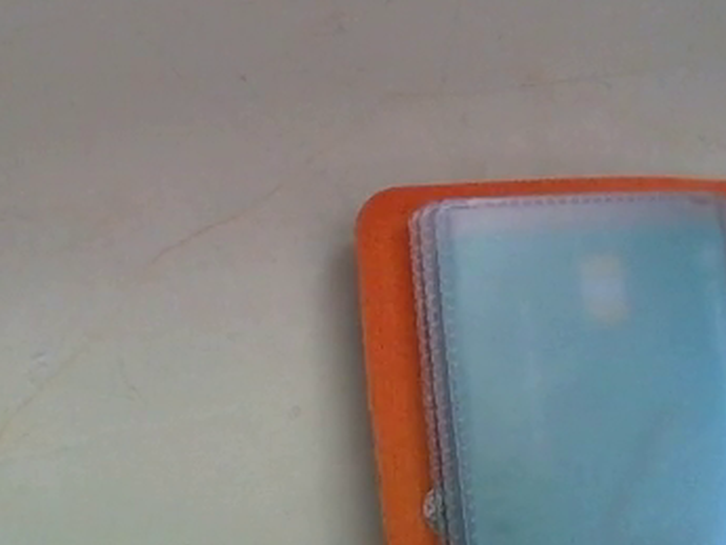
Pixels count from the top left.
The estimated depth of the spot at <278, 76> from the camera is 5.7 inches.
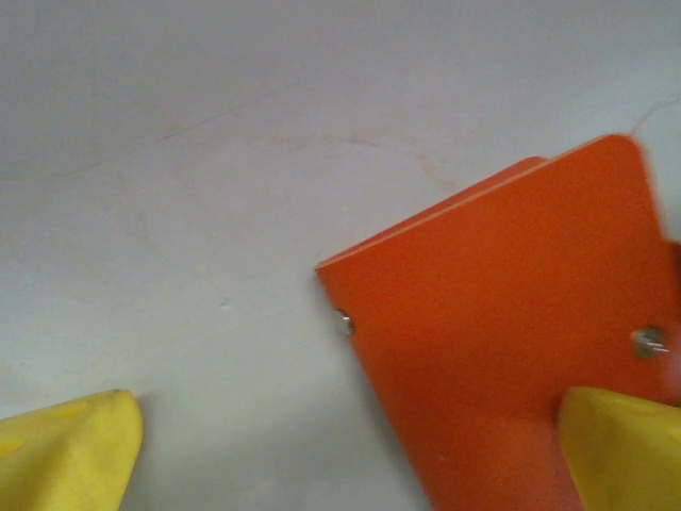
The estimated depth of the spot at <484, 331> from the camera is 3.7 inches.
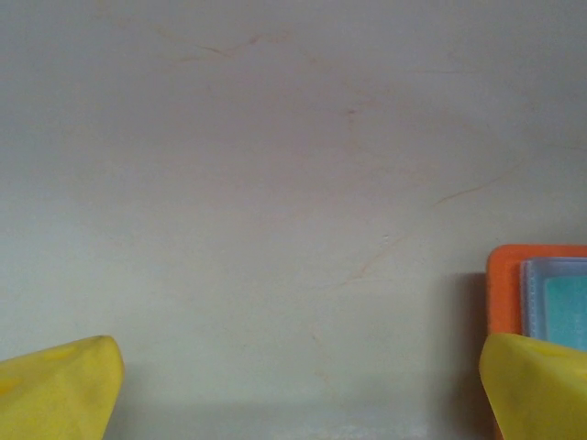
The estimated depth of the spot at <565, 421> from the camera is 2.5 inches.
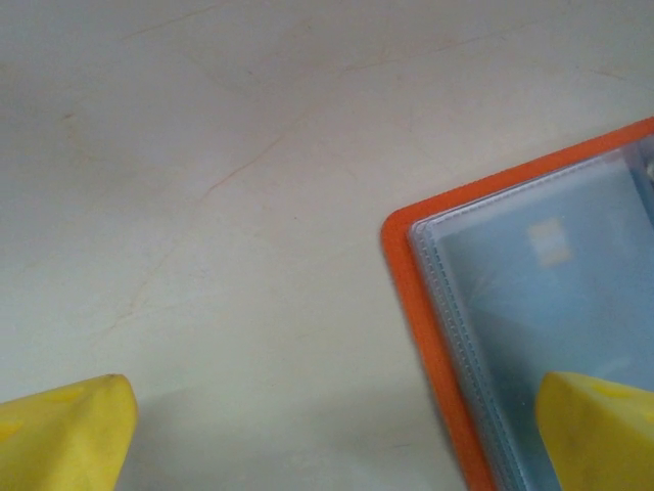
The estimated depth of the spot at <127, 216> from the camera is 4.4 inches.
